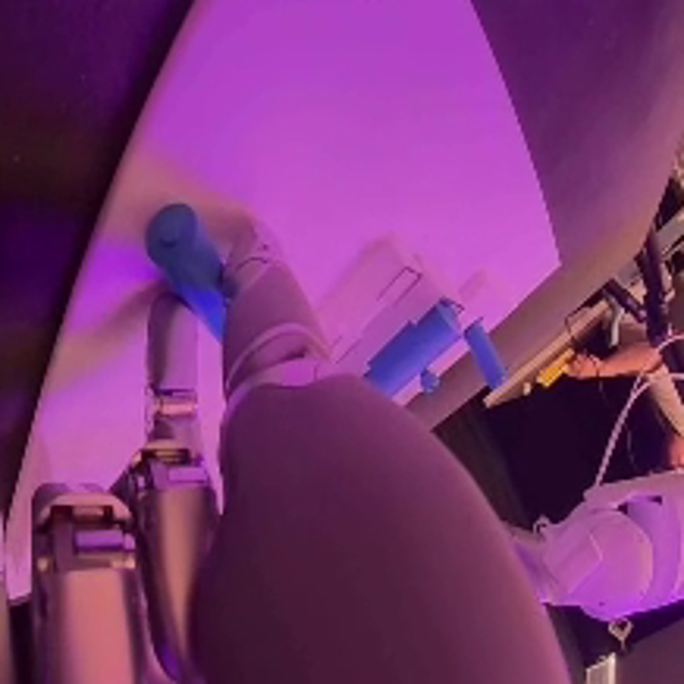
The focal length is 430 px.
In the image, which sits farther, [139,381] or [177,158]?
[139,381]

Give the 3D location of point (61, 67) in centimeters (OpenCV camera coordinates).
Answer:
(-4.8, -4.3, 6.2)

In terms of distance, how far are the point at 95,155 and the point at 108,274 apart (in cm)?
2.9

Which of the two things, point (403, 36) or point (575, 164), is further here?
point (575, 164)

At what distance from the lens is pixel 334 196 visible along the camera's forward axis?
0.438ft

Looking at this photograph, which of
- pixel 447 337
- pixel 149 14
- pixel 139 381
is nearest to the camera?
pixel 149 14

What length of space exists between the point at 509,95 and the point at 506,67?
14 mm

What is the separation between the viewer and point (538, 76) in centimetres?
14.8

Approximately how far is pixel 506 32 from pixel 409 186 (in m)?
0.054

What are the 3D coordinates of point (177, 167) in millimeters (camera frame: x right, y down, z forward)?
(-36, -33, 91)

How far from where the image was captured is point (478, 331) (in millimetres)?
311

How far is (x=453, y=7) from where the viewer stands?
0.104 metres

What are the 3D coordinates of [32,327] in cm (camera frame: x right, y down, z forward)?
(-8.4, -0.6, 9.6)

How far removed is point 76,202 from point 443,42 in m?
0.101

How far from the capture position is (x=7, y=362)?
0.097m

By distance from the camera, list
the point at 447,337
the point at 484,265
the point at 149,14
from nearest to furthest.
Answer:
the point at 149,14 < the point at 447,337 < the point at 484,265

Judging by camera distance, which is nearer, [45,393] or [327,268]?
[45,393]

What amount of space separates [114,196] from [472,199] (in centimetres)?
15.2

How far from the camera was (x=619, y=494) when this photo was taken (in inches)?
15.14

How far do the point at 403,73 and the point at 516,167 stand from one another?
10.1 cm

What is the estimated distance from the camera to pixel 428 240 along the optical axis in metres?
0.193

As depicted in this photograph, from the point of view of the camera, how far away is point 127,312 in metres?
0.113

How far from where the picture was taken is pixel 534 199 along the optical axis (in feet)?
0.756
